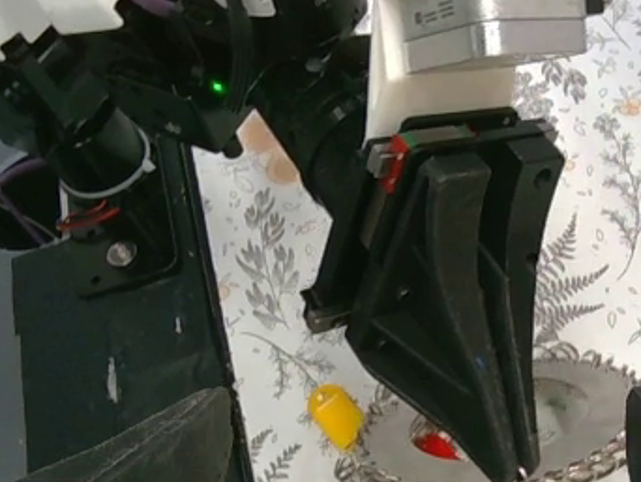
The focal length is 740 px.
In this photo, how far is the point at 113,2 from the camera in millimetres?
314

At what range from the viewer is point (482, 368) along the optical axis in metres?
0.250

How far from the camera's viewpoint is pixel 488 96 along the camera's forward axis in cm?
25.2

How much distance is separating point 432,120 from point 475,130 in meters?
0.018

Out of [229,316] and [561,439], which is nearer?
[561,439]

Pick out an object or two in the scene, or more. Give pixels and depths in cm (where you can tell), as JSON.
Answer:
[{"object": "red key", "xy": [435, 445]}, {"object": "ring", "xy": [591, 406]}, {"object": "yellow key", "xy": [330, 411], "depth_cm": 39.6}]

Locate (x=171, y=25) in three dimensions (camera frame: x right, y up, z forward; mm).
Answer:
(-59, 87, 320)

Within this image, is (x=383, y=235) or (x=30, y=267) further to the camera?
(x=30, y=267)

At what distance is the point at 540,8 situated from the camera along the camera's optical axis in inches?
7.95

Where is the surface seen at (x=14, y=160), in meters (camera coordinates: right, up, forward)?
(-0.225, 0.058, 0.592)

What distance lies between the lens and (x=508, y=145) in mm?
246

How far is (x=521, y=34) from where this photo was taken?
0.200 m

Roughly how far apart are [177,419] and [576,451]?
8.29 inches

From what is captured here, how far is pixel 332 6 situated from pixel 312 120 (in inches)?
1.70

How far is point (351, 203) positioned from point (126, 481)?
0.164 meters

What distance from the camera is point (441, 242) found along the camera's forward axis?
237 mm

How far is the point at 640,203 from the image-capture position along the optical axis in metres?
0.445

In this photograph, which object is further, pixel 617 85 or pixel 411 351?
pixel 617 85
